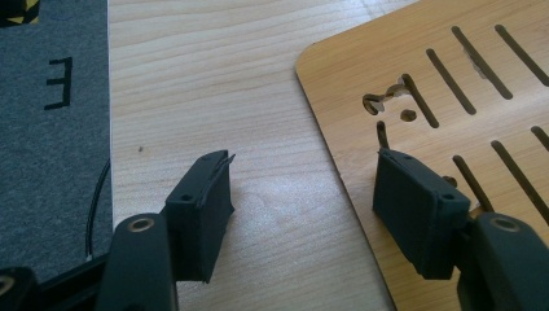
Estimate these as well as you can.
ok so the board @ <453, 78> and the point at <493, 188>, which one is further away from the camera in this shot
My answer is the board @ <453, 78>.

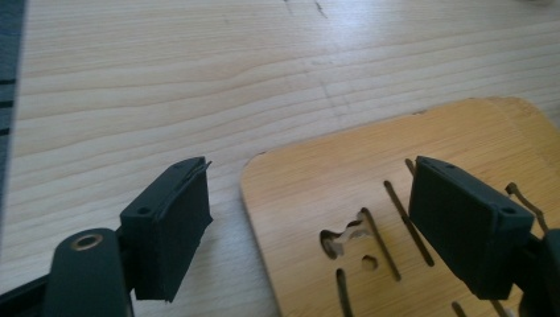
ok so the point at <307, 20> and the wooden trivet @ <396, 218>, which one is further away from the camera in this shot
My answer is the point at <307, 20>.

